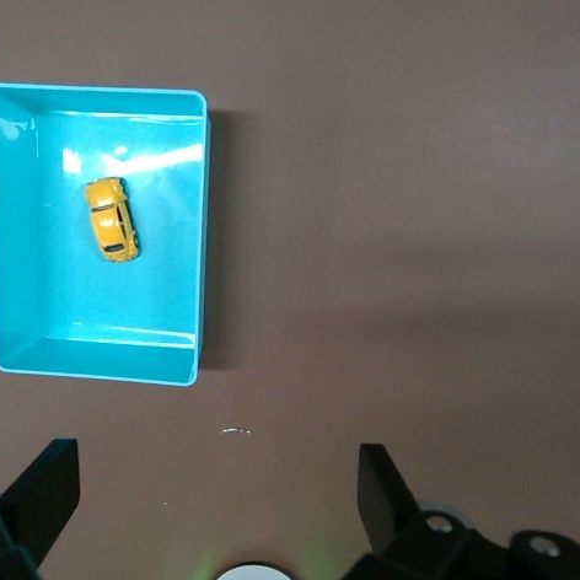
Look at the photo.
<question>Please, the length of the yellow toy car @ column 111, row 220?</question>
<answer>It measures roughly 10.4 cm.</answer>
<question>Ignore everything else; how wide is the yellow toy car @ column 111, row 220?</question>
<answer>It's about 4.5 cm across.</answer>
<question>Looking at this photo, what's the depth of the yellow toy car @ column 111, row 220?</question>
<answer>Close to 58.7 cm.</answer>
